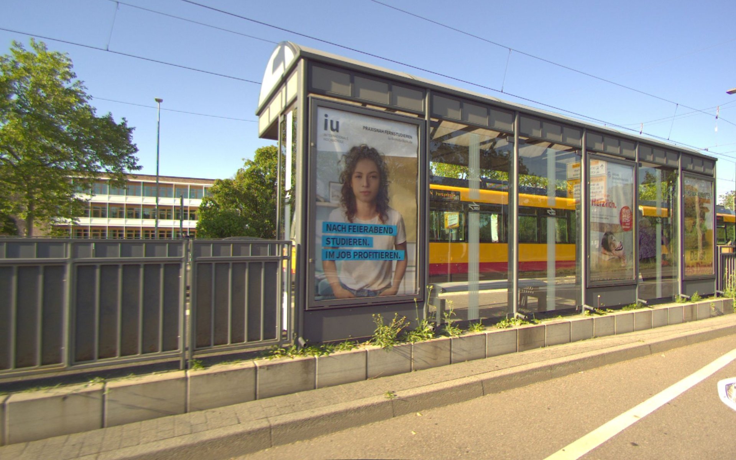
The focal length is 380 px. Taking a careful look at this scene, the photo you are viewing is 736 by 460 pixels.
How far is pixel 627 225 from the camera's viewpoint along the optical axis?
5.95 metres

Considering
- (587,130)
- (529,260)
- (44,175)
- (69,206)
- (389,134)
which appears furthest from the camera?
(69,206)

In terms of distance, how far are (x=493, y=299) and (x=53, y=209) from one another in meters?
28.0

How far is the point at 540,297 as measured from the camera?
211 inches

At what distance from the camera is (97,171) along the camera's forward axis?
22334 mm

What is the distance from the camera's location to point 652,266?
250 inches

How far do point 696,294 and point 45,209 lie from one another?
30.7 metres

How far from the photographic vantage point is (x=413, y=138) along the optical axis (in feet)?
12.9

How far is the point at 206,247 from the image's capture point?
45.7 feet

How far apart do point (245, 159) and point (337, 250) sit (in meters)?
34.3

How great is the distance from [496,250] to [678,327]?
24.2 feet

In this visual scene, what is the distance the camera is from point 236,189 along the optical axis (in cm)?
3226

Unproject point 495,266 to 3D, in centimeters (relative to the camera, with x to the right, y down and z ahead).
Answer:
(434, 112, 1312)

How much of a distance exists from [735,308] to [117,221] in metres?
83.4

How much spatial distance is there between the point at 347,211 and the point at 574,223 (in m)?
3.57

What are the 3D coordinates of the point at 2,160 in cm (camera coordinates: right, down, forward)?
(-2052, -389, 2106)

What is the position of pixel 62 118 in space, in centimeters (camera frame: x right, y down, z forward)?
(-1904, -679, 2334)

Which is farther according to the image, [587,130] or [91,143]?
[91,143]

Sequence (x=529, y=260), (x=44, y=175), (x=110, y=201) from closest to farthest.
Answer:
(x=529, y=260)
(x=44, y=175)
(x=110, y=201)

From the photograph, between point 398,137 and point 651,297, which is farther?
point 651,297

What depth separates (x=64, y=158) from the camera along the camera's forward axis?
2083cm

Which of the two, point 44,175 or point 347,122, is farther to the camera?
point 44,175

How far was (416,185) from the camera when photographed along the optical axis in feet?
13.0
